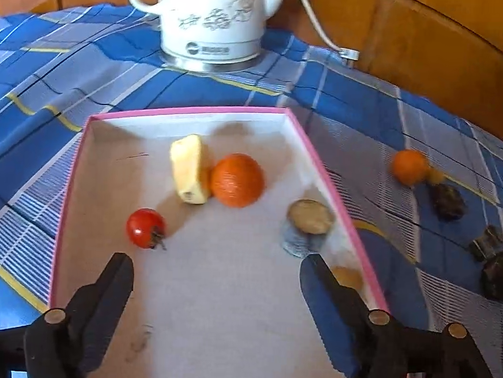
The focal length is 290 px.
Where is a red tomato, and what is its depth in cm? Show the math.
Pixel: (145, 226)
Opposite edges: (125, 228), (165, 228)
Apparent span = 165 - 125 = 40 px
Physical span ~ 2.5 cm
Depth = focal length * physical span / apparent span = 290 * 2.5 / 40 = 18.1 cm
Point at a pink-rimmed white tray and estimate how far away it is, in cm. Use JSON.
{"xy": [216, 371], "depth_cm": 14.0}
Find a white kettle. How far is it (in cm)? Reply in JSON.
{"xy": [216, 4], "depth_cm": 31.1}
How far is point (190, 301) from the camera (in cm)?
16.9
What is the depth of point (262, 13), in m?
0.343
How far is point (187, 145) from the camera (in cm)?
21.3
